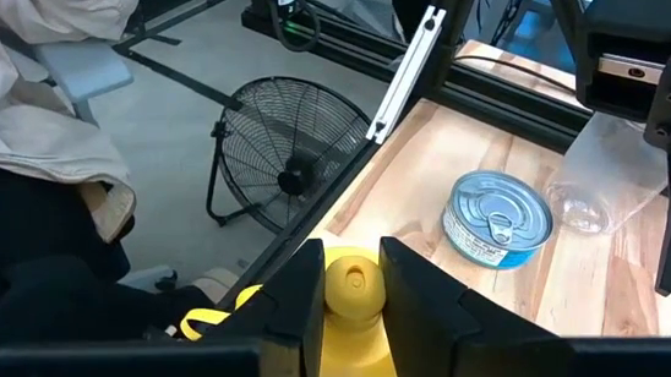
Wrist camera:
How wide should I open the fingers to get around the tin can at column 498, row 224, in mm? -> Probably around 79 mm.
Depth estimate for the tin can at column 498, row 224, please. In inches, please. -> Estimated at 12.7 in.
